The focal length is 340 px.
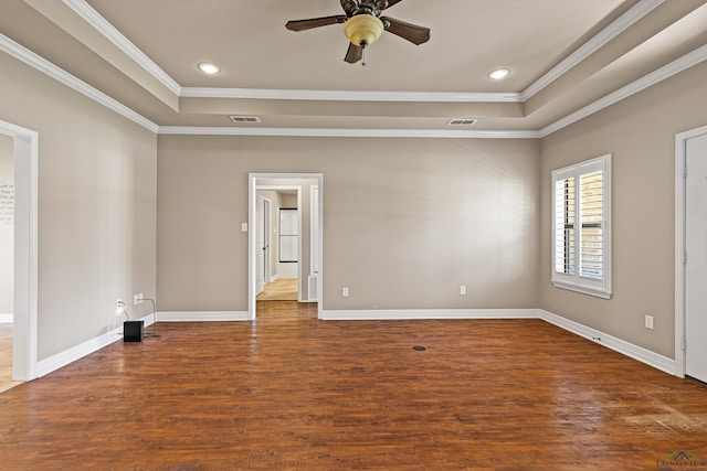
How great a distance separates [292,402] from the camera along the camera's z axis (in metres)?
2.54

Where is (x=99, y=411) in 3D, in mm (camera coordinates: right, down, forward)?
(-1770, 1234, 2389)

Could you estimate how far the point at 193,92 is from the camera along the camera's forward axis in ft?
13.5

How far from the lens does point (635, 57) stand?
9.29ft

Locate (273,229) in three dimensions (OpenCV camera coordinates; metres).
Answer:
(-2.05, -0.14, 8.76)

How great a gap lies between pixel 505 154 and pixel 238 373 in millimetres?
4461

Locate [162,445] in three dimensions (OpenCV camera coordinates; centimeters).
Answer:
(-112, 124, 202)

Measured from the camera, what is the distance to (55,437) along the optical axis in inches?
82.4

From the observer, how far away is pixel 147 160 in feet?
14.8

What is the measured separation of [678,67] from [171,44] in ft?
14.6

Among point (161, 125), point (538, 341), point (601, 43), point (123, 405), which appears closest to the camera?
point (123, 405)

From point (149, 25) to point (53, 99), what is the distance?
1.12 meters

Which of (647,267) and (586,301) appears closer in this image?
(647,267)

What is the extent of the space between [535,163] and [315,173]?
10.5ft

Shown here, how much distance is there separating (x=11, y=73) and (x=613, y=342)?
6.04m

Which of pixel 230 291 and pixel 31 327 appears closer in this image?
pixel 31 327

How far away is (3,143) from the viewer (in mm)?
4664

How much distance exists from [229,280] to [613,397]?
439cm

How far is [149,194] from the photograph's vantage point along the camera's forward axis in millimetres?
4582

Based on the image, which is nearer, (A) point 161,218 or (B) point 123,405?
(B) point 123,405

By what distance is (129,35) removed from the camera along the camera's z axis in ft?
9.77

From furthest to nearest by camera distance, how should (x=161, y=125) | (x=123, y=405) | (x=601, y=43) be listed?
1. (x=161, y=125)
2. (x=601, y=43)
3. (x=123, y=405)

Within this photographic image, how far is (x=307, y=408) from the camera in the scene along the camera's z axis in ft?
8.00
